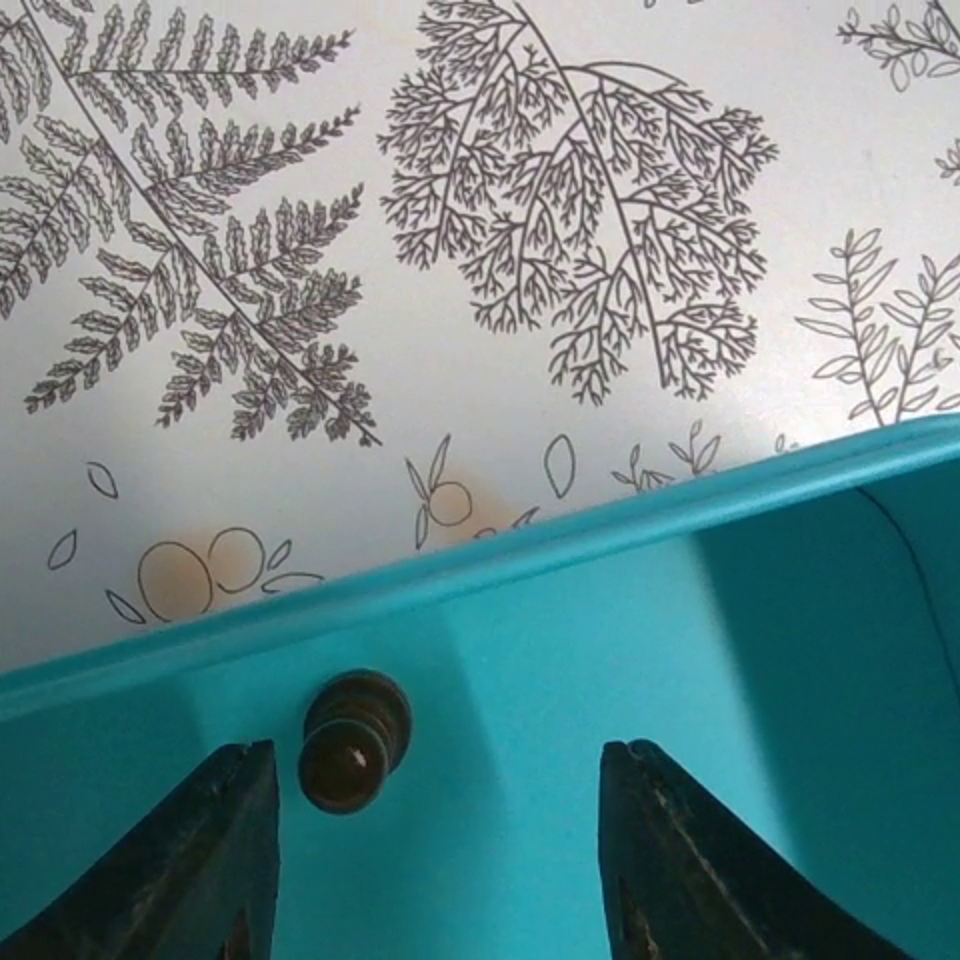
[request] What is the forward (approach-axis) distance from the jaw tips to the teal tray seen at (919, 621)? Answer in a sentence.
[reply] The approach-axis offset between the TCP and the teal tray seen at (919, 621) is 0.035 m.
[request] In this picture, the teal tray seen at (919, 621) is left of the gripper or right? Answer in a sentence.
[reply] The side of the gripper that the teal tray seen at (919, 621) is on is the right.
